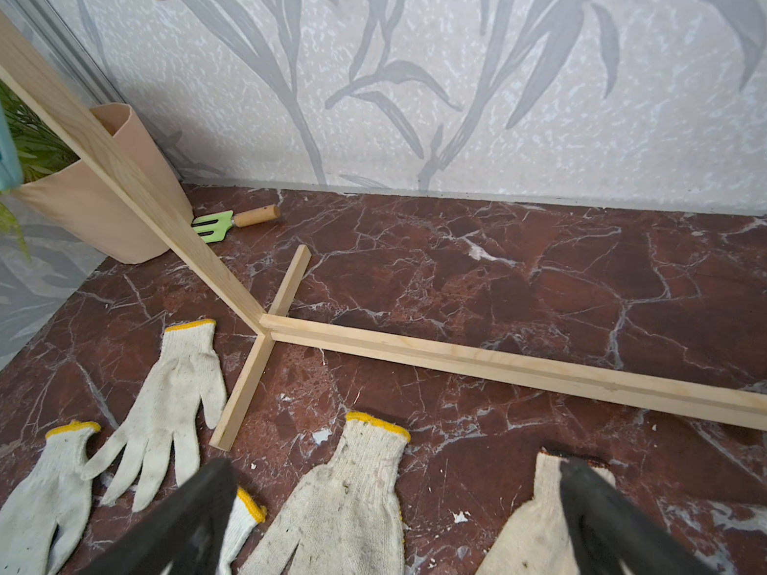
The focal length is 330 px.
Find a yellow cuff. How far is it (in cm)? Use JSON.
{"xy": [359, 417], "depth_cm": 35.0}
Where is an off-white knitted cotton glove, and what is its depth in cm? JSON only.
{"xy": [46, 506], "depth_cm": 36.4}
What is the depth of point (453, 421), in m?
0.343
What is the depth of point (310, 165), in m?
0.626
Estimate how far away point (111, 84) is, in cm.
61.7
